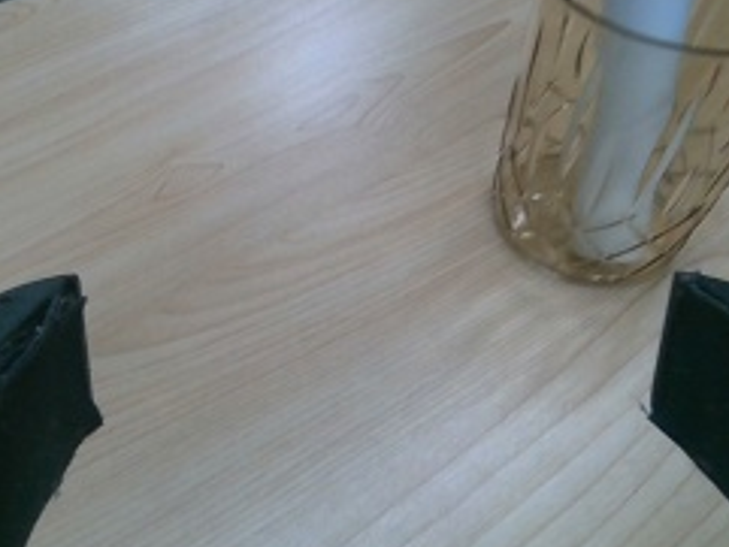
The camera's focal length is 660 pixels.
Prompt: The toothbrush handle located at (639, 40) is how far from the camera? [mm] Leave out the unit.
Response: 169

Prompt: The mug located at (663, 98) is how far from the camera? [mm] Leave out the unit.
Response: 176

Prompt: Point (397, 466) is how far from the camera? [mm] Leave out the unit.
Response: 203

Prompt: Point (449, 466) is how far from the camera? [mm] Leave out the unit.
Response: 204

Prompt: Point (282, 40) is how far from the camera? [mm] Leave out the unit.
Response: 327

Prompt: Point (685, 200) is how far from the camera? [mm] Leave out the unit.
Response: 210

